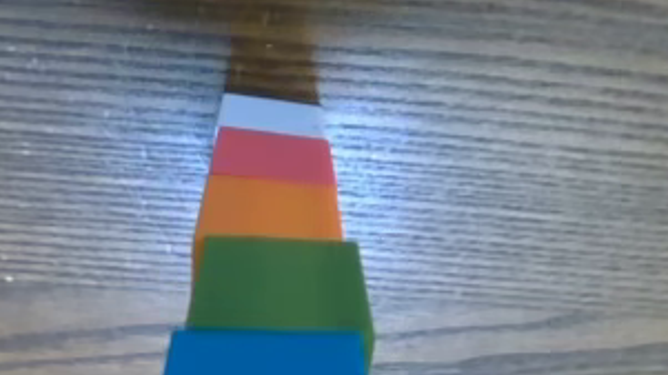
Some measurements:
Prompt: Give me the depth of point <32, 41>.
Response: Maybe 18.0 cm.

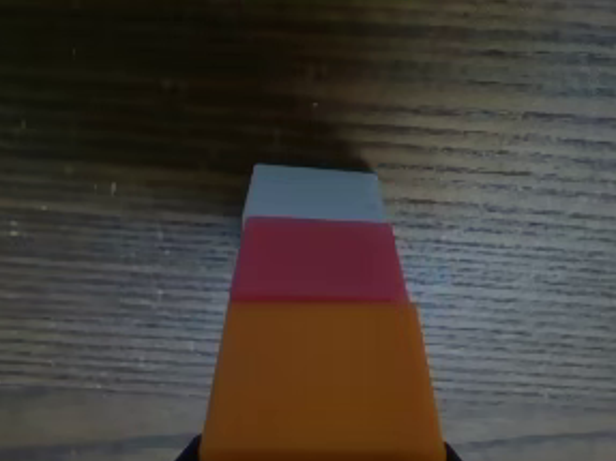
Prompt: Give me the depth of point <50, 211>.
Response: Maybe 14.9 cm.

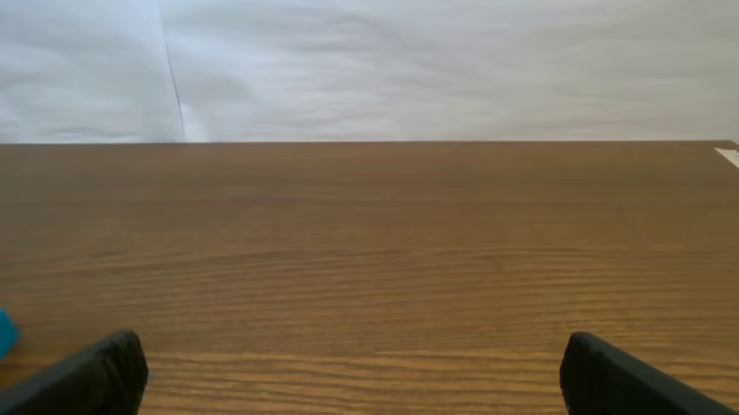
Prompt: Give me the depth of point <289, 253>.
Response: Maybe 40.9 cm.

